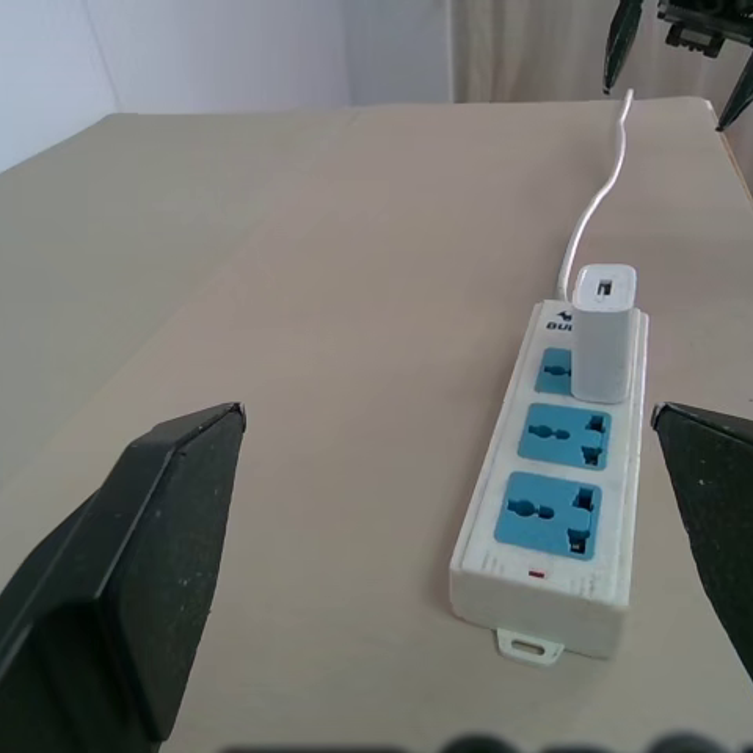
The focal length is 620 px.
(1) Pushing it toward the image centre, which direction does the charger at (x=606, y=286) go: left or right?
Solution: Left
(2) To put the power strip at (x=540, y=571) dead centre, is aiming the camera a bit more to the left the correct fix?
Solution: No
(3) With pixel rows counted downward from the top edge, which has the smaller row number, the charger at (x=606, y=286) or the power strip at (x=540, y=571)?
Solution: The charger
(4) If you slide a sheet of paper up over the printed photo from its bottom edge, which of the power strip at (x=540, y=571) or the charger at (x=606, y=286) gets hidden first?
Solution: The power strip
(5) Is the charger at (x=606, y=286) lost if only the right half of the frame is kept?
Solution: No
